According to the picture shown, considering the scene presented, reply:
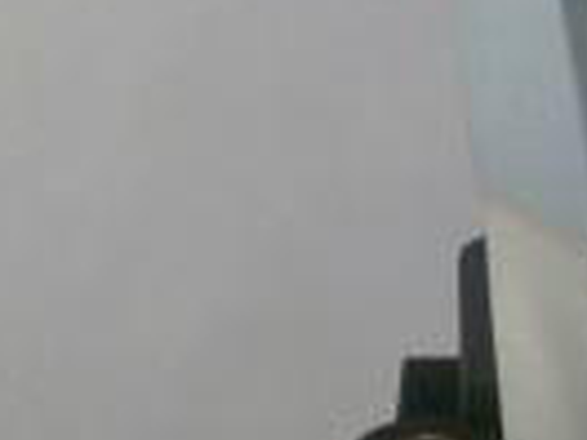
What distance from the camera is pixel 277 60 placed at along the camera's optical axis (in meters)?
0.29

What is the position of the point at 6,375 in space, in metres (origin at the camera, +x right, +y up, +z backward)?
(-0.070, -0.040, -0.257)

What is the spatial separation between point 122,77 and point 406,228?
0.09m

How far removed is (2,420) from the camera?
25.2cm

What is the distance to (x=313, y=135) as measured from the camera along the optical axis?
0.28 m

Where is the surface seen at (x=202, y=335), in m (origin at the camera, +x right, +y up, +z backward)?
(-0.022, -0.030, -0.255)

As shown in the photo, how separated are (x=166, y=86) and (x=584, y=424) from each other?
0.22 metres

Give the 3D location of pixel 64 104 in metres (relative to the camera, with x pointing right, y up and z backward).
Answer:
(-0.061, 0.031, -0.291)

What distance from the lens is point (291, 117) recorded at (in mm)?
280

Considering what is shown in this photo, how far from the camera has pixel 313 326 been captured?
0.25m

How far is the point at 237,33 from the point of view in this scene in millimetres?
295

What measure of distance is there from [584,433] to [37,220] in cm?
21.6

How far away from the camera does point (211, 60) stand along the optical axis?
29.2 cm

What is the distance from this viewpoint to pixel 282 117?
0.919 feet

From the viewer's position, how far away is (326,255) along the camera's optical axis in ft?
0.85
